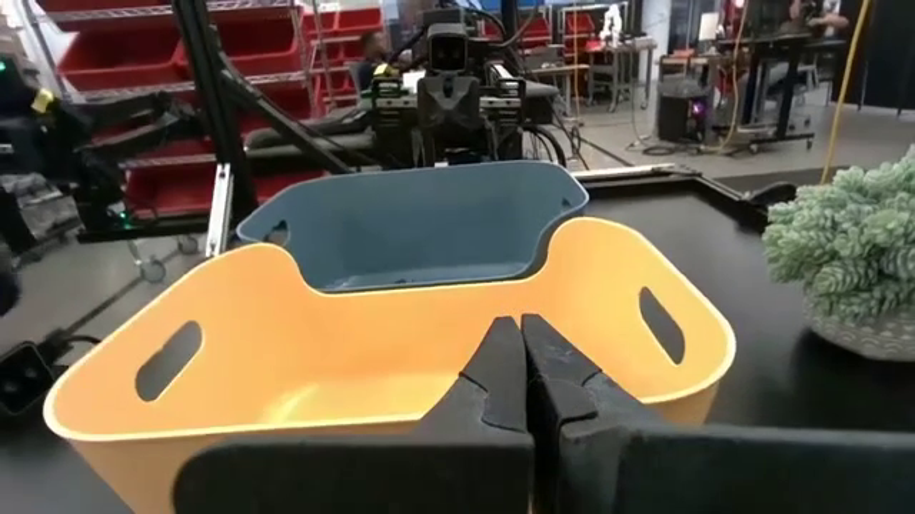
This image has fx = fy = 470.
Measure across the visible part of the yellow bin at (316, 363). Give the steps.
Real span ≈ 25.6 cm
Edge pixels: (44, 406), (701, 295)
Span in pixels = √((701 - 44)² + (406 - 295)²) = 666 px
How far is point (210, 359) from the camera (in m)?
0.263
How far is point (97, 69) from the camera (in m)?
2.076
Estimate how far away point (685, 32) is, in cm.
437.5
